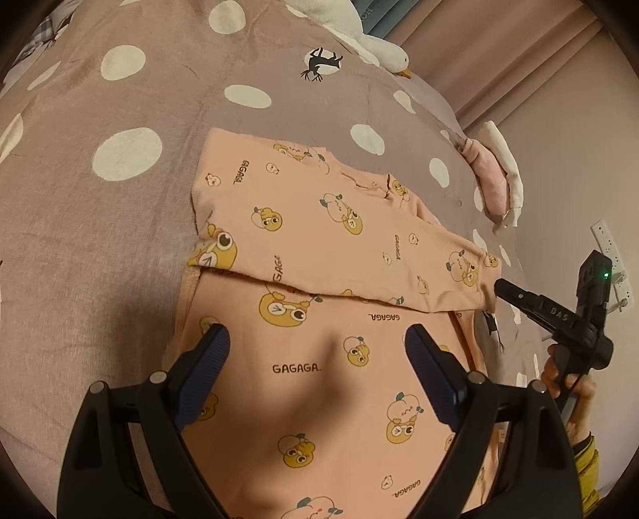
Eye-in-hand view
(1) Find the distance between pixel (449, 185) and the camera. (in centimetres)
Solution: About 44.7 centimetres.
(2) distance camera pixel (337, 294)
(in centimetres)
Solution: Pixel (337, 294) sits about 17.9 centimetres away.
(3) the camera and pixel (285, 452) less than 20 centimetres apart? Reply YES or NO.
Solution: YES.
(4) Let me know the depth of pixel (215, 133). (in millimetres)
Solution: 185 millimetres.
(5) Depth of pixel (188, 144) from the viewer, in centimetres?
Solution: 17.7 centimetres or so.
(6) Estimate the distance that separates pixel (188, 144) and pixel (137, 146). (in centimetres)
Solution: Looks like 4.8 centimetres.
